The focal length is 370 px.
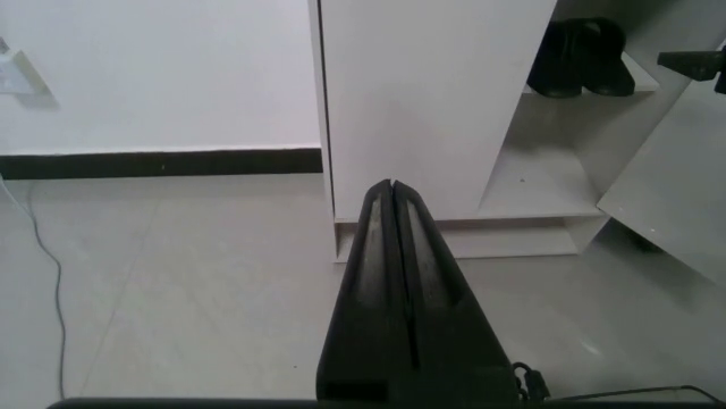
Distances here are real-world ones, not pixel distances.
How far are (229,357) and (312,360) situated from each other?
15.0 cm

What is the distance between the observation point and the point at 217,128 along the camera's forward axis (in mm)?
836

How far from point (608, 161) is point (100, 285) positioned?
1017 millimetres

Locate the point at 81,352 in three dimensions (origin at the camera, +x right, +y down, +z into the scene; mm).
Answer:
(-502, 259, 660)

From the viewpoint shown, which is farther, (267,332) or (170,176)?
(170,176)

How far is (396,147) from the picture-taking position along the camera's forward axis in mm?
543

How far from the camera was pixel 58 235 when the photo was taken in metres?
0.81

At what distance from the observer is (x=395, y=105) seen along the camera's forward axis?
19.22 inches

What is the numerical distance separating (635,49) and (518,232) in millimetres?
405

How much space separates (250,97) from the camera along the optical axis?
30.78 inches

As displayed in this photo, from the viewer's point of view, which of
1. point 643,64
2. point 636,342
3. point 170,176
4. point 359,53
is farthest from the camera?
point 170,176

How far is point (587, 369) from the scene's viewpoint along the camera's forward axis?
2.186 ft

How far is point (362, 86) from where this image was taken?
0.47m

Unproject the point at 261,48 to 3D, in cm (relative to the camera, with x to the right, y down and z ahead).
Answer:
(-18.7, -31.1, 70.7)

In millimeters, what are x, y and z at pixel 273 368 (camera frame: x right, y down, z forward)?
(-150, 283, 654)

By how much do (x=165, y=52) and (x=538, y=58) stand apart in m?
0.67

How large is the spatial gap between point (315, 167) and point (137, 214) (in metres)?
0.42

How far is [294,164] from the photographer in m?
0.91

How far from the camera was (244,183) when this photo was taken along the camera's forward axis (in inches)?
35.65

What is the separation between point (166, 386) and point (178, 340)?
3.18 inches

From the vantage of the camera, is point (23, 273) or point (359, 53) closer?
point (359, 53)

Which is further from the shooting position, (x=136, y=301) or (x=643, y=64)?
(x=136, y=301)

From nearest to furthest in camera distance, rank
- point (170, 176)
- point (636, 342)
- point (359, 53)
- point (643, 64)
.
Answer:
point (359, 53)
point (643, 64)
point (636, 342)
point (170, 176)
